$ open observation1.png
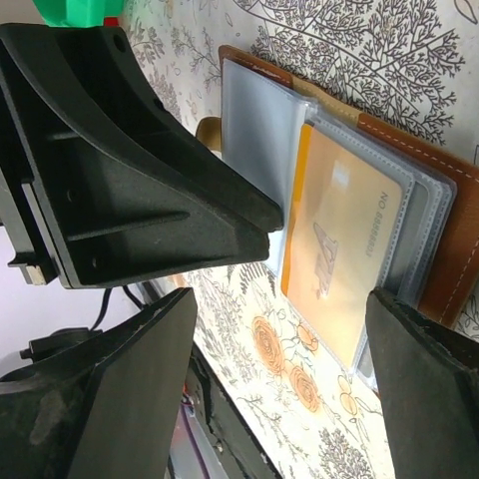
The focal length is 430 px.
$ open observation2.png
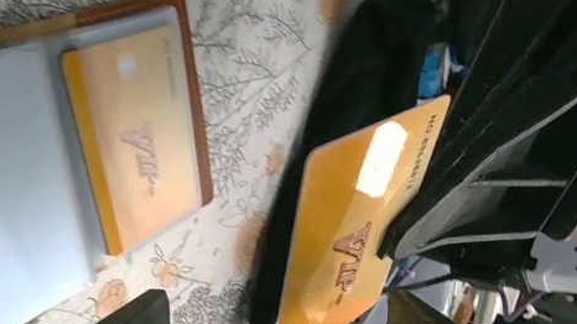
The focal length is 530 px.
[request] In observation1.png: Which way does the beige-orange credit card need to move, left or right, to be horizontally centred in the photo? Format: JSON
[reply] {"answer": "left"}
